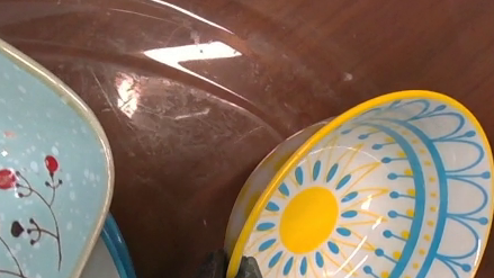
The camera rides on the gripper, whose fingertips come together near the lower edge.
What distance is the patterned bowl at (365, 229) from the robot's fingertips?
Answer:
roughly 7.6 centimetres
